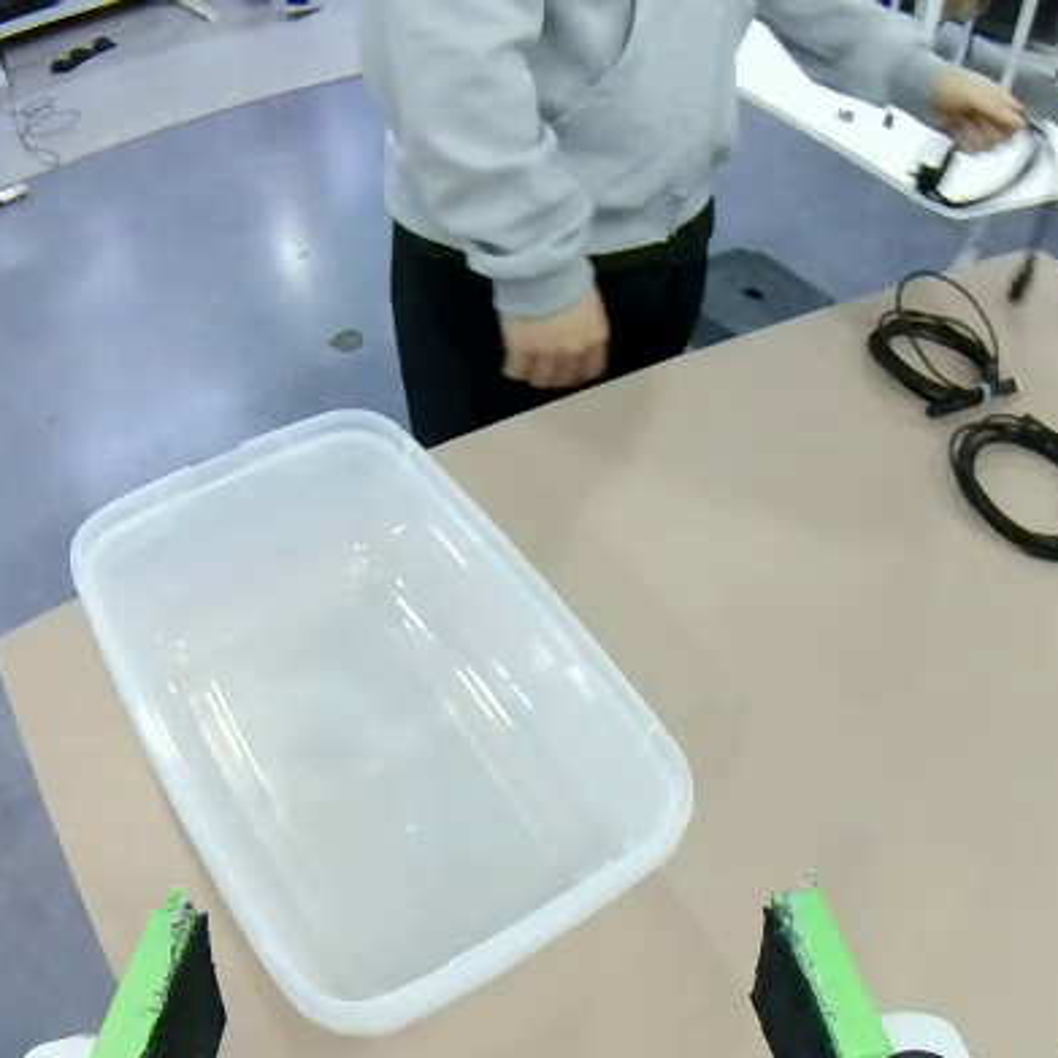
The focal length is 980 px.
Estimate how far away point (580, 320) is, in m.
0.703
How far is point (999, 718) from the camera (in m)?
0.604
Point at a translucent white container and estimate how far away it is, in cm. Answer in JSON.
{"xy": [418, 777], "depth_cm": 56.3}
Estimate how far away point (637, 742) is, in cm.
45.8
